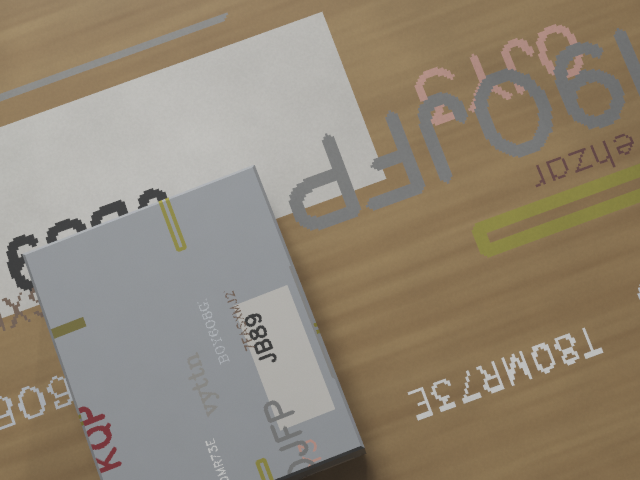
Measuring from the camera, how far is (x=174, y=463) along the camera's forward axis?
37.7cm

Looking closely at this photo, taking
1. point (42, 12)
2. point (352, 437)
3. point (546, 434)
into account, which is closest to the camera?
point (352, 437)

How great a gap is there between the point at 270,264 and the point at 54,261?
59 millimetres

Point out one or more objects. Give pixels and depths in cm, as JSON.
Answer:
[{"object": "box", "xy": [193, 342], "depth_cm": 38.3}]

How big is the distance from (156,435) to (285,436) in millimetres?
34

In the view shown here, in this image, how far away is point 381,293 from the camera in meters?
0.412

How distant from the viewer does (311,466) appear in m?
0.375

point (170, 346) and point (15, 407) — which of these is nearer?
point (170, 346)

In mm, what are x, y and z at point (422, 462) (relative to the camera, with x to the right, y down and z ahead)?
(29, 62, 402)

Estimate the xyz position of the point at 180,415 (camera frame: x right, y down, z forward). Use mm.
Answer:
(-37, 46, 379)

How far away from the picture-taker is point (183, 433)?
1.241ft

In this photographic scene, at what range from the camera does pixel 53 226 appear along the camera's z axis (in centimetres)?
42.1

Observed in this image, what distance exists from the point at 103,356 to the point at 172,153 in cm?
7.1

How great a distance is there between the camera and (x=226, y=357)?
0.382m

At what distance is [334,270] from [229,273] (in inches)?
1.57

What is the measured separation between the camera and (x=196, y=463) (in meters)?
0.377

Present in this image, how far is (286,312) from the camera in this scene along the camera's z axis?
1.258 feet

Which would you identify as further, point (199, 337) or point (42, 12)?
point (42, 12)
